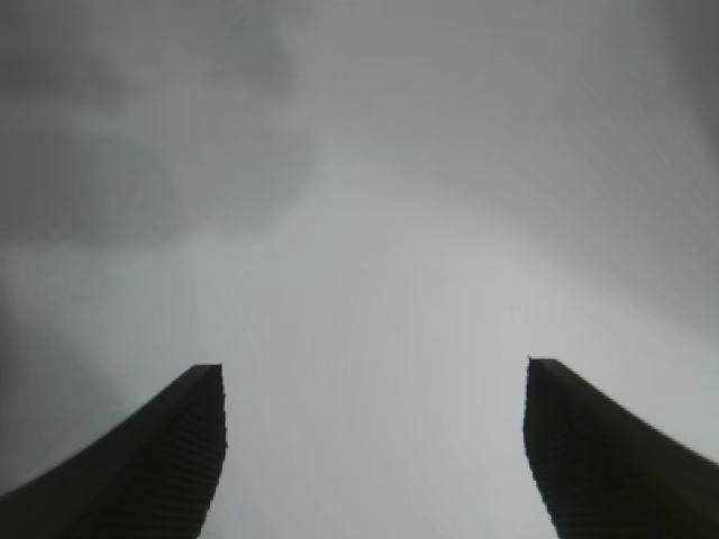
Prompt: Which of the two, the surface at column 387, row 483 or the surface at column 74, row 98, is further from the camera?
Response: the surface at column 387, row 483

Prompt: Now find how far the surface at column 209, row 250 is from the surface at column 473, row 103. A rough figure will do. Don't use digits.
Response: fifteen centimetres

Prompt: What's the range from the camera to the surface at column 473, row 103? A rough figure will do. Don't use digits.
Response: twenty-eight centimetres

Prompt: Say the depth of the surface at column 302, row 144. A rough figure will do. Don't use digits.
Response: twenty-eight centimetres

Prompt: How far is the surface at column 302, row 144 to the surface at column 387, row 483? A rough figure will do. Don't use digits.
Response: nineteen centimetres

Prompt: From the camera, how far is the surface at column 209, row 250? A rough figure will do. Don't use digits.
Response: twenty-nine centimetres

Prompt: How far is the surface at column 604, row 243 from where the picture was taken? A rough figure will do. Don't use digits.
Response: thirty centimetres

